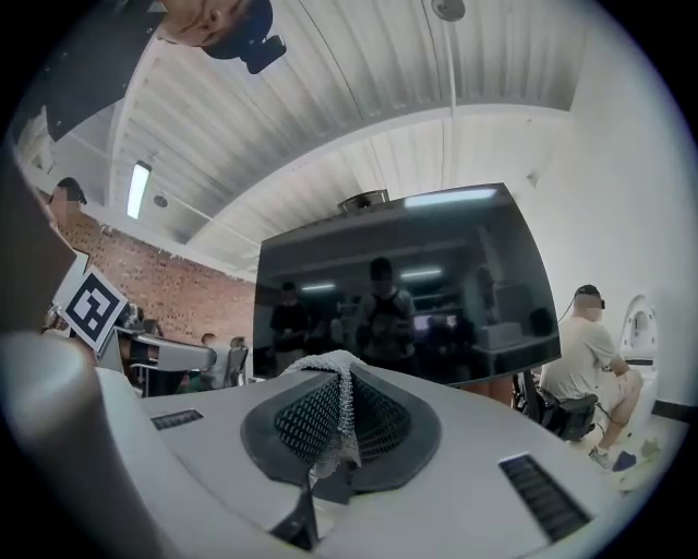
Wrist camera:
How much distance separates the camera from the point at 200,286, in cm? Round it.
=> ~280 cm
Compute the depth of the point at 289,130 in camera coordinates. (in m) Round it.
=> ~1.27 m
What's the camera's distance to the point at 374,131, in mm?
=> ~1194 mm
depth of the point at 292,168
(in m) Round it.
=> ~1.51 m
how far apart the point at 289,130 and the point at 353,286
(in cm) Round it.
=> ~176 cm
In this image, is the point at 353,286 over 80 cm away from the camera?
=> no
